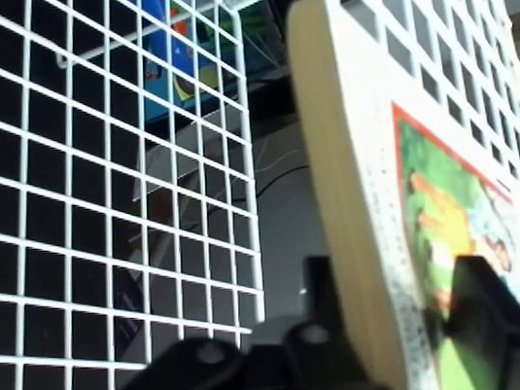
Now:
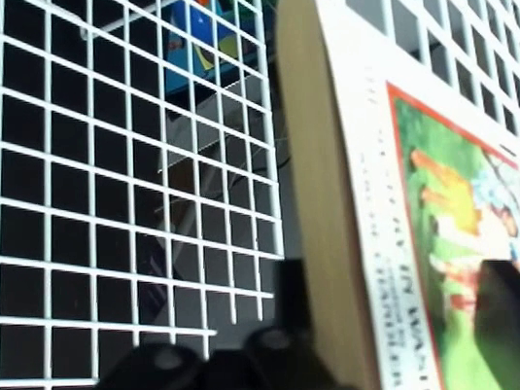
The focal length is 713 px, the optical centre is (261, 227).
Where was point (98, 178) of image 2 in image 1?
[75, 209]
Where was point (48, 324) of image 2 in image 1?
[20, 362]
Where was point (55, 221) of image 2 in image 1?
[30, 253]
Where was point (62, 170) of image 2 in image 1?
[38, 201]
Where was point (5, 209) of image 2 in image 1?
out of view
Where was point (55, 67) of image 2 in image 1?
[33, 95]
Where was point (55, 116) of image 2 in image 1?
[32, 145]
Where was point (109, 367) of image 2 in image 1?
out of view
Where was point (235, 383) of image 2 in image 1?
on the gripper
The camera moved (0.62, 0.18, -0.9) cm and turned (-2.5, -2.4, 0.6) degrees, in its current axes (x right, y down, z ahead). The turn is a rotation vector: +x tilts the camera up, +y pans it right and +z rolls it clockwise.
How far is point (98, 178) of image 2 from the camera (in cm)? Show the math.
In image 1: (75, 209)
Lens distortion: small
Without the rotation = (75, 209) rotated by (2.5, 2.4, -0.6) degrees = (106, 180)
Parallax in x = 106 - 98 = 8 px, too small to triangulate
Depth by eye ≈ 60.9 cm
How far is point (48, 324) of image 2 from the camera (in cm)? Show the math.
In image 1: (20, 362)
Lens distortion: small
Without the rotation = (20, 362) rotated by (2.5, 2.4, -0.6) degrees = (56, 331)
Parallax in x = 56 - 48 = 8 px, too small to triangulate
Depth by eye ≈ 32.9 cm
